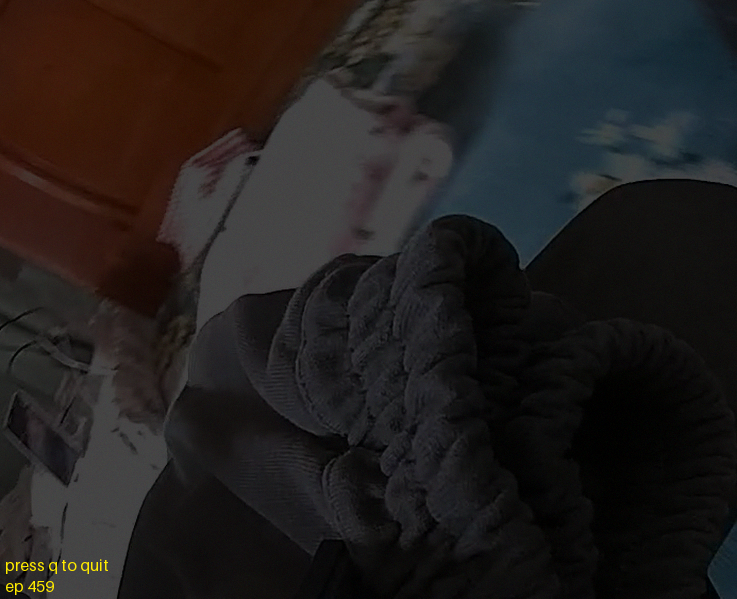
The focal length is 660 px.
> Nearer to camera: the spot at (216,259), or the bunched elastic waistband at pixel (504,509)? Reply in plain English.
The bunched elastic waistband at pixel (504,509), I think.
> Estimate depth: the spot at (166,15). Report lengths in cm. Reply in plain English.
The camera is 93.1 centimetres from the spot at (166,15).
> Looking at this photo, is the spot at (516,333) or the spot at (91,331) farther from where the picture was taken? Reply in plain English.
Farther: the spot at (91,331)
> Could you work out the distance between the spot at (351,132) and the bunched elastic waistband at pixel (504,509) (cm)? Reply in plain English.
About 48.1 centimetres.
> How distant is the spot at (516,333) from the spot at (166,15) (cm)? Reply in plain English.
roughly 101.0 centimetres
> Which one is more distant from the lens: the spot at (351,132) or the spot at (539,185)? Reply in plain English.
I'd go with the spot at (351,132).
